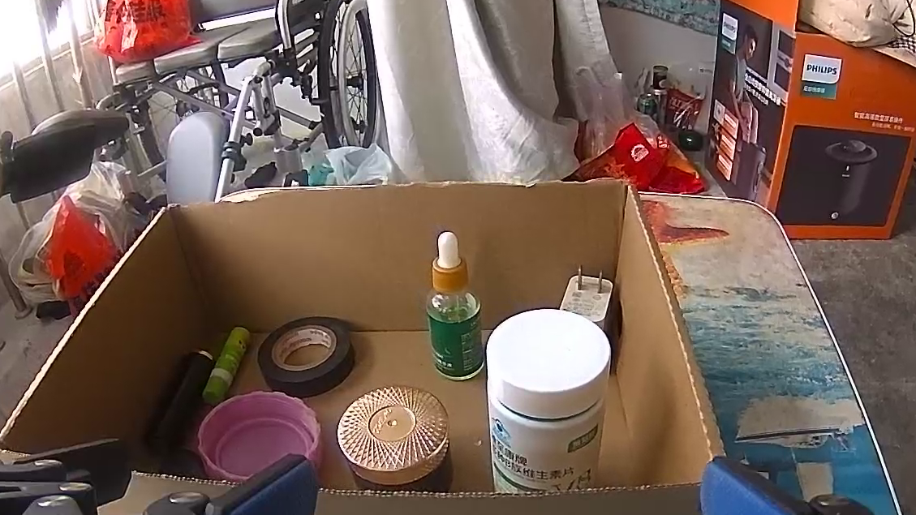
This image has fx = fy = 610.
Operator: From the camera's view, to catch the white bottle near [549, 360] before it topples sideways into the tape roll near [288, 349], put the support on its right or left side?
Robot: left
Operator: When a scanner sweeps this picture from top to bottom, does it reach the pink lid earlier than the dropper bottle near [455, 309]?
Robot: no
Operator: Someone sharing the camera's viewpoint is told to glance toward the pink lid. With 12 o'clock straight ahead, should they glance nearer 3 o'clock or 9 o'clock?
Robot: 9 o'clock
Operator: Would it be accurate to say the tape roll is farther from the camera than the white bottle near [549, 360]?
Robot: yes
Operator: If the image centre were the origin and the x-axis pointed left, would the tape roll's x value be positive or negative?
Robot: positive
Operator: Suppose the lens is sharp at the distance of the white bottle near [549, 360]. Is the green tube blurry from being in front of the focus or behind the focus?
Robot: behind the focus
